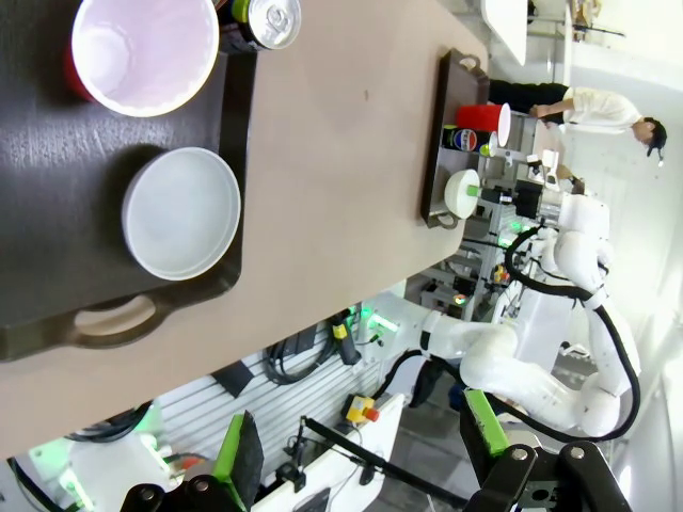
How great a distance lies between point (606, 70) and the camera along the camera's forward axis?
2.33 m

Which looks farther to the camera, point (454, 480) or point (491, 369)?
point (454, 480)

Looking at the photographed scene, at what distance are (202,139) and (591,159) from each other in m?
3.63

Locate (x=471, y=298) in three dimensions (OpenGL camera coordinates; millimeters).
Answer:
(733, -126, -2231)

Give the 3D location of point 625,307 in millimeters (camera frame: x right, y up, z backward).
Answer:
(2678, -296, -3055)

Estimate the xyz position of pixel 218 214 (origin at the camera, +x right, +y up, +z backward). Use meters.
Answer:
(-0.128, 0.061, -0.358)

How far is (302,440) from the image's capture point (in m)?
0.88

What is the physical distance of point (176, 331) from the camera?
1.274 feet

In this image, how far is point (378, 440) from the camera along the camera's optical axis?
3.863ft

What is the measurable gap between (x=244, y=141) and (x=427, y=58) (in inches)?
17.10

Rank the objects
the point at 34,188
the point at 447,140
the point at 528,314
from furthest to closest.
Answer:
the point at 528,314, the point at 447,140, the point at 34,188

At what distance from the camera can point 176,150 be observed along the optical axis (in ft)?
0.99

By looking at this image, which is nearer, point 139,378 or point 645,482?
point 139,378

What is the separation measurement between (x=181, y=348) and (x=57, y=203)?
0.707ft

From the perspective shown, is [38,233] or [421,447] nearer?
[38,233]

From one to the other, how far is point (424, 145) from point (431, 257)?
0.956 feet

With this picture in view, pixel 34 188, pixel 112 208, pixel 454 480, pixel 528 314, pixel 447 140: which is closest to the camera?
pixel 34 188

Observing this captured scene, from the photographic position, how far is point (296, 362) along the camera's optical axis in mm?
794

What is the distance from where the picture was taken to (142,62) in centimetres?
23.5

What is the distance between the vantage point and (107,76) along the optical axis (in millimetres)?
231

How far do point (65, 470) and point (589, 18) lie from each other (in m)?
4.18

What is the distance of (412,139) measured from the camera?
648 millimetres

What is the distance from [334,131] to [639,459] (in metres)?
3.45
